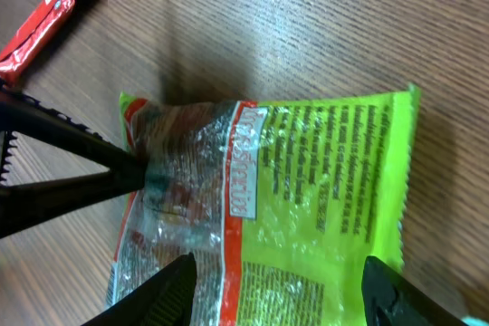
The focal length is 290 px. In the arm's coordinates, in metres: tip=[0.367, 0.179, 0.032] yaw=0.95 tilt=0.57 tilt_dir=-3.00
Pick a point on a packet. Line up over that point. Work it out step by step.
Packet: pixel (273, 195)
Where the gripper would land: (302, 249)
Error right in the picture ≈ -0.012 m
Error up in the picture ≈ 0.021 m
Picture right, in the arm's axes = (cos(yaw), sin(yaw)) = (cos(0.95), sin(0.95)) = (0.582, 0.813)
Picture up, in the arm's axes = (-sin(yaw), cos(yaw)) = (-0.813, 0.582)
Move = error right × picture right + error up × picture up = -0.012 × (0.582, 0.813) + 0.021 × (-0.813, 0.582) = (-0.024, 0.002) m
Goal = tip + move = (0.367, 0.179) + (-0.024, 0.002) = (0.343, 0.181) m
Distance to move = √((-0.024)² + 0.002²) = 0.024 m
Lined up already (within 0.02 m)? 0.024 ≥ 0.02, so no
